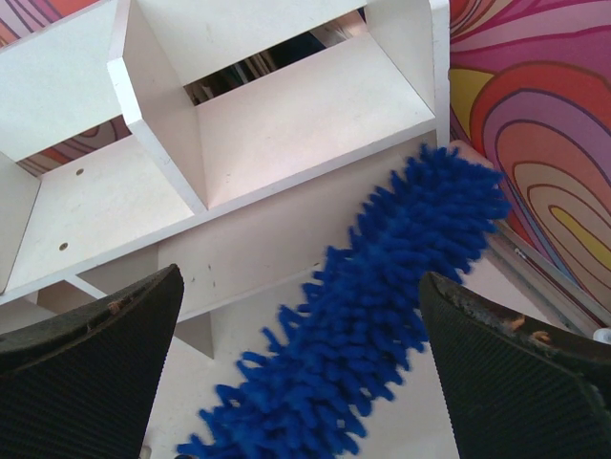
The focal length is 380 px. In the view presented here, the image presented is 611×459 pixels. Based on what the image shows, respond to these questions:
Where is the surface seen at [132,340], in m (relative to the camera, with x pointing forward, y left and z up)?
(0.107, 0.049, -0.030)

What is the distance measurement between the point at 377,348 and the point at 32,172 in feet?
1.41

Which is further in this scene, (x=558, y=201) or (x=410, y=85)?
(x=558, y=201)

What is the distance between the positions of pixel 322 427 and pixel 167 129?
0.22m

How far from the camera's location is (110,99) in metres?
0.34

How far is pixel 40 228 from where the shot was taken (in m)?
0.34

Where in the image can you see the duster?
(382, 316)

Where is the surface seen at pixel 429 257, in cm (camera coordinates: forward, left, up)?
(24.8, -8.2, -1.6)

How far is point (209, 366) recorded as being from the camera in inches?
19.30

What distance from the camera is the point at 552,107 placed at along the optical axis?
33.3 centimetres

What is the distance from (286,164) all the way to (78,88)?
0.20 metres

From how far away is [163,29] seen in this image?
30.7cm

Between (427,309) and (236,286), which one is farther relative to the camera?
(236,286)

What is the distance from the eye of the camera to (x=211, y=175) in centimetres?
31.0

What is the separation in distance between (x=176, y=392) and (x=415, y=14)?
0.48 m

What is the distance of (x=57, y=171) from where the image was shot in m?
0.39

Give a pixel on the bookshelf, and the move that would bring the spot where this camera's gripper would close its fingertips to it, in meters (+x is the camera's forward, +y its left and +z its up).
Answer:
(286, 115), offset (0.175, 0.014, 0.119)

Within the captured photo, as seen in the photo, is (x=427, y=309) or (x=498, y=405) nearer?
(x=498, y=405)

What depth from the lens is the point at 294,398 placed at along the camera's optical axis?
222 mm
